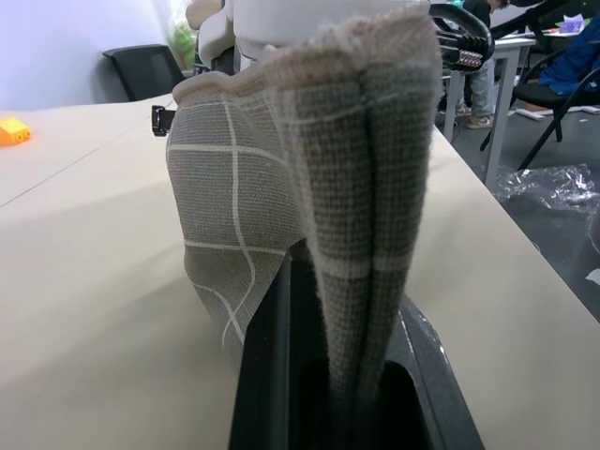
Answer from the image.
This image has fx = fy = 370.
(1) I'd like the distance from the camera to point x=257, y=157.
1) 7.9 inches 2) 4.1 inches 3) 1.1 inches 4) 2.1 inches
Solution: 2
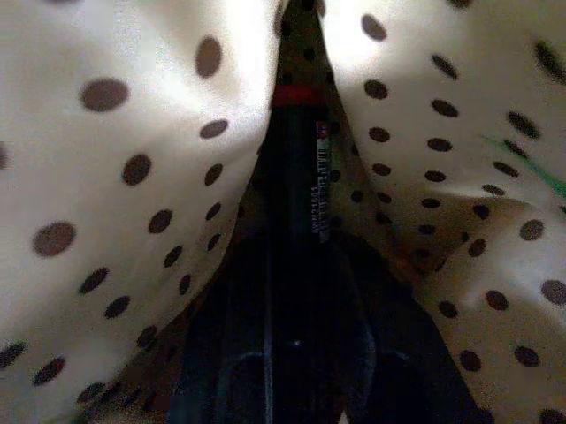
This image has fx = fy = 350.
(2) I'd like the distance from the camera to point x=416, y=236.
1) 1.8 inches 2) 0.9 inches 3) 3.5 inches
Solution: 3
